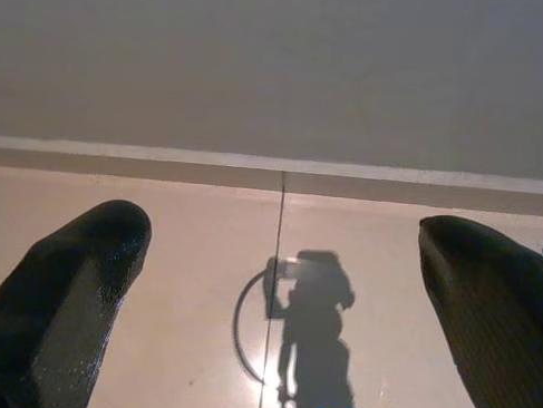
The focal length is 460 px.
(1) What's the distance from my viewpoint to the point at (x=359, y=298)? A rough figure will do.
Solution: It's roughly 68 cm from the lens.
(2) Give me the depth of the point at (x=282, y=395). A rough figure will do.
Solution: 65 cm from the camera.
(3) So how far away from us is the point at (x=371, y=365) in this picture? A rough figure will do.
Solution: It's about 66 cm away.
